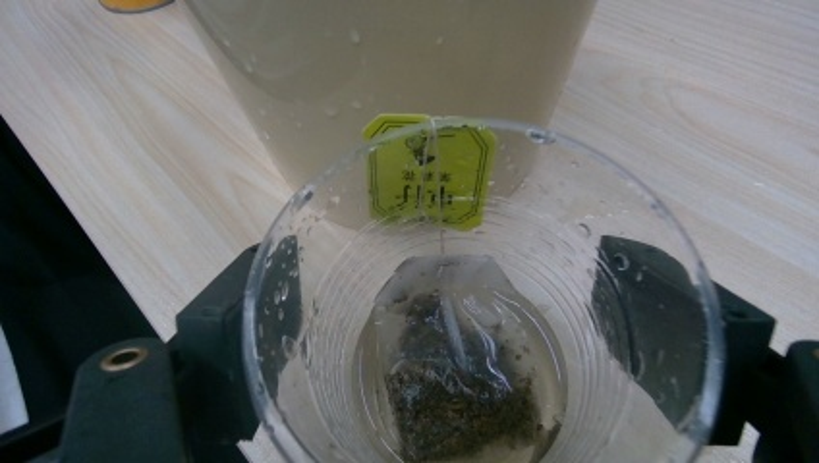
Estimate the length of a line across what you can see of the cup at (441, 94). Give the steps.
Real size ≈ 10.9 cm
Edges: (234, 94), (559, 94)
Size in the image = 559 − 234 = 325 px
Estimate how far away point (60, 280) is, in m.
0.182
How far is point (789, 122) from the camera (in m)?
0.205
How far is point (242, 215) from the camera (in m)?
0.191
